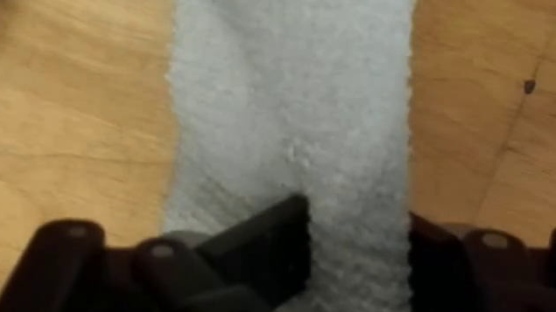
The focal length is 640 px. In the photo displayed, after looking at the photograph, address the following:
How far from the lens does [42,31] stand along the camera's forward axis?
27.9 centimetres

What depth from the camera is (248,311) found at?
0.322 ft

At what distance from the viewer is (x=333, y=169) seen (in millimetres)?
143

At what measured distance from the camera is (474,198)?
0.310 m

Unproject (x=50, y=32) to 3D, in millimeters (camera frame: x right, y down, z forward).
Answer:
(-103, -56, 280)

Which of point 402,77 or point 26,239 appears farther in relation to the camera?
point 26,239

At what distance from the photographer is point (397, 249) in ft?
0.466

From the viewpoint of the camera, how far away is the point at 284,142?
14.9 cm

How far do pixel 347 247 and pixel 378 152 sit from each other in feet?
0.071

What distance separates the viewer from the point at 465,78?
296 millimetres

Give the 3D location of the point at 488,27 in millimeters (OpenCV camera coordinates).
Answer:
(91, -57, 292)

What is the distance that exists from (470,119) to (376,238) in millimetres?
175

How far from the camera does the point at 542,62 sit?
297 millimetres

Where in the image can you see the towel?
[295, 4]

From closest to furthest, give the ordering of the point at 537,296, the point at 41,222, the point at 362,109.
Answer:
the point at 537,296
the point at 362,109
the point at 41,222

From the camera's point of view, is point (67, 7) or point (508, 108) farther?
point (508, 108)

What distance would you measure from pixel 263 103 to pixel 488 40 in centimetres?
17.6

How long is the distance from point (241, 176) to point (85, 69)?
0.511 ft
